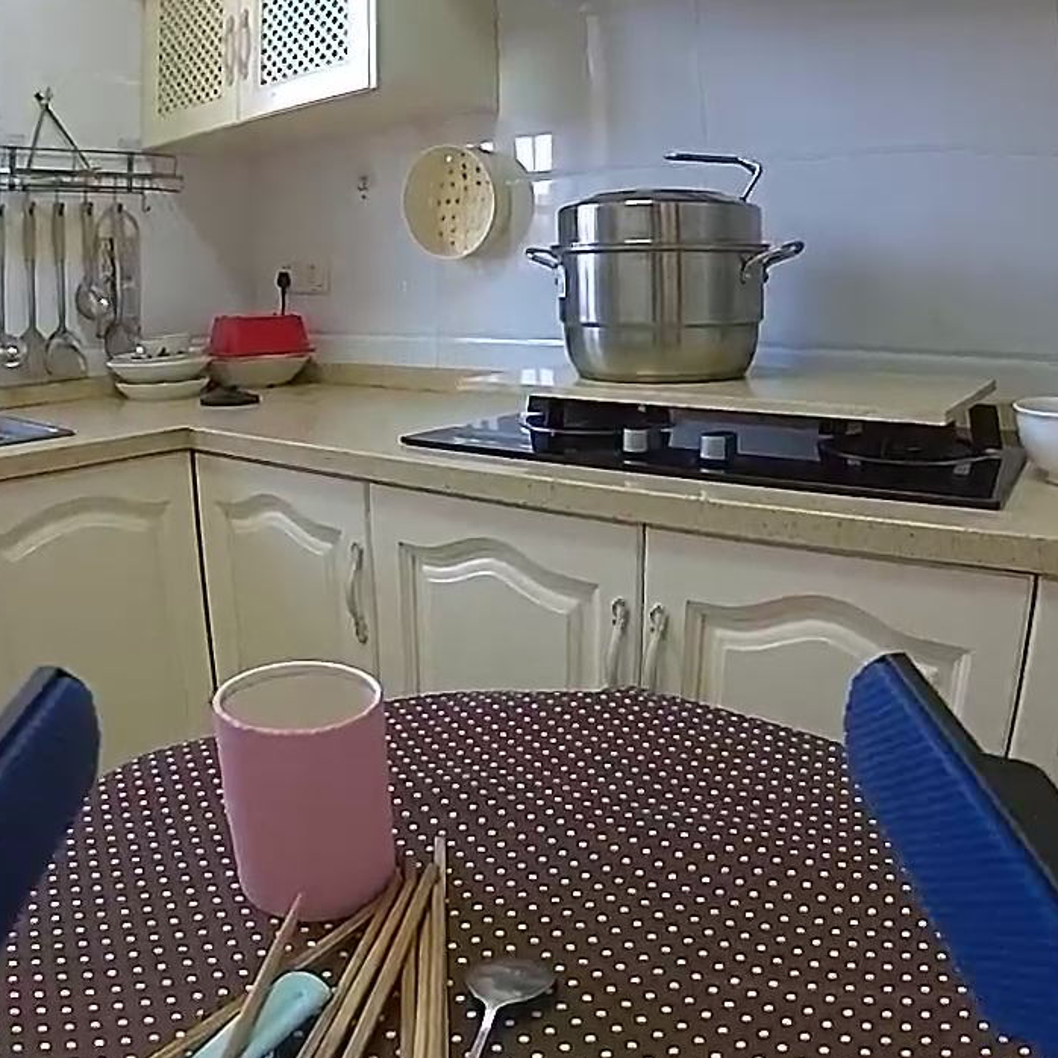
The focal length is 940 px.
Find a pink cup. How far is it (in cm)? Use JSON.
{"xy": [302, 749], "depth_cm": 38.0}
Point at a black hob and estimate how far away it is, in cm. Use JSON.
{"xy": [825, 455], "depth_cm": 100.6}
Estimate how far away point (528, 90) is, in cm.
159.3
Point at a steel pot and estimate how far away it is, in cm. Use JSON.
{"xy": [664, 270], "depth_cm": 110.4}
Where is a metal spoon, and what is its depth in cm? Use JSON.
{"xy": [505, 981], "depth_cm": 33.8}
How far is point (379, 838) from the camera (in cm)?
40.3
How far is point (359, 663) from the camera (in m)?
1.23
